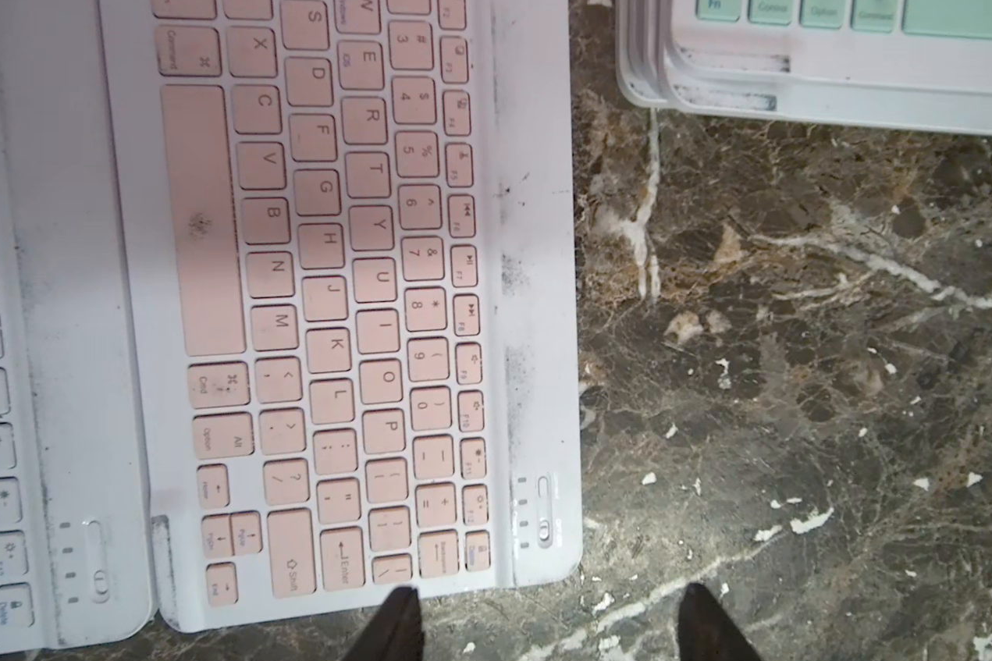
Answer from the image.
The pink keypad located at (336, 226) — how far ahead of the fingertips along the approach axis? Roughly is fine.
approximately 12 centimeters

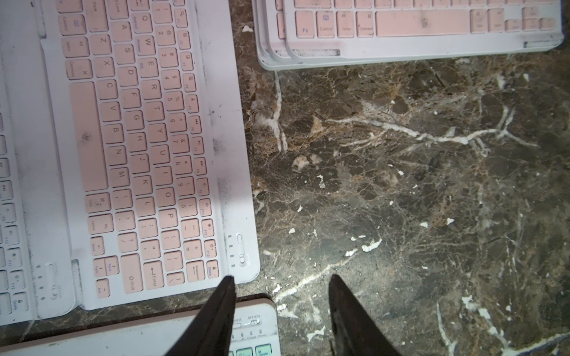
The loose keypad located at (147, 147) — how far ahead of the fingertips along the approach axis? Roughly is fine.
approximately 10 centimeters

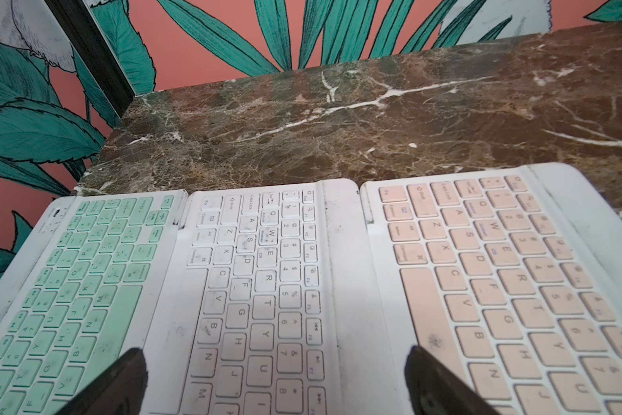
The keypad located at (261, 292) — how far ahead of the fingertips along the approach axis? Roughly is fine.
approximately 7 centimeters

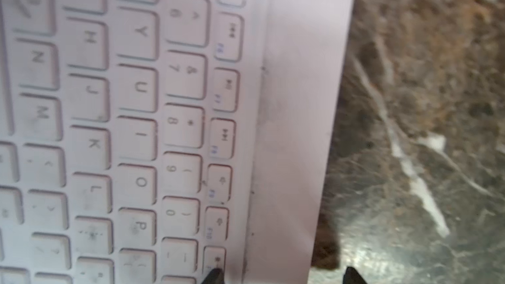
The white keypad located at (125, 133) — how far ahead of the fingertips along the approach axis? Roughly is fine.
approximately 1 centimeter

